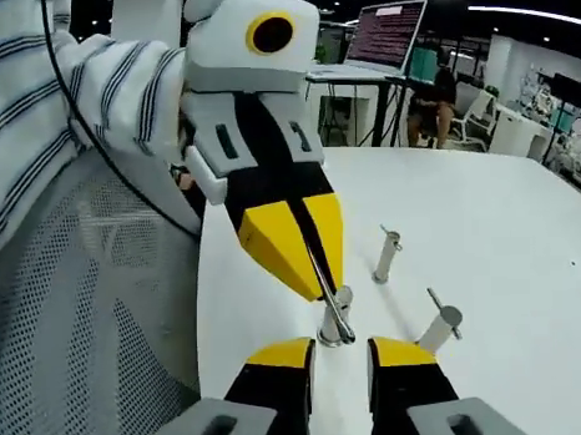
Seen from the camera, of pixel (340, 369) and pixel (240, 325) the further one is pixel (240, 325).
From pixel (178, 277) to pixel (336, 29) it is five hundred seventy-two centimetres.
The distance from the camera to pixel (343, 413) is sixteen centimetres.
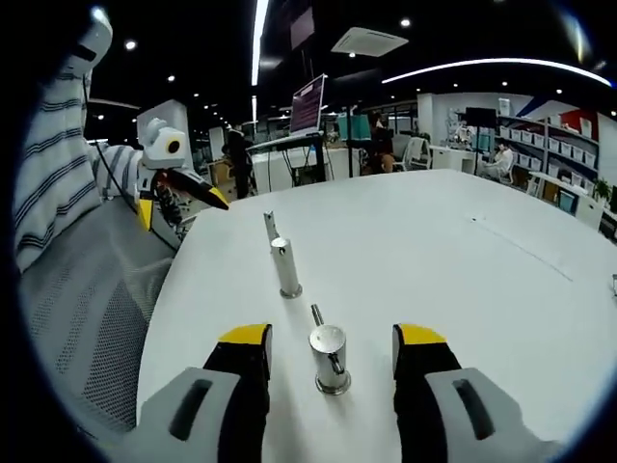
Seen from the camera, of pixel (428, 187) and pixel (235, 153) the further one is pixel (235, 153).
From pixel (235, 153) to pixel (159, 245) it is three hundred fifty-one centimetres.
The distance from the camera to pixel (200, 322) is eighteen centimetres.
